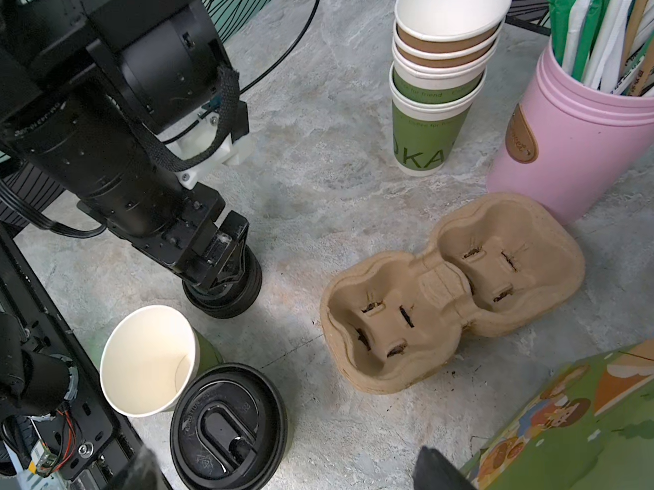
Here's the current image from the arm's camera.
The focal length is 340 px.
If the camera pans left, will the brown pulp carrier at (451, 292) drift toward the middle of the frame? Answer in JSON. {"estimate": "no"}
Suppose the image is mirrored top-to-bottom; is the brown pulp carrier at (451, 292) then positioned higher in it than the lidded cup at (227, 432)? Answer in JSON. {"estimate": "no"}
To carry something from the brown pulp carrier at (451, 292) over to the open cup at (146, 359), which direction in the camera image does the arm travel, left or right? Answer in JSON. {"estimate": "left"}
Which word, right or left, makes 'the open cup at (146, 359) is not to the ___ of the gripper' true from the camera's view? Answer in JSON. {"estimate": "right"}
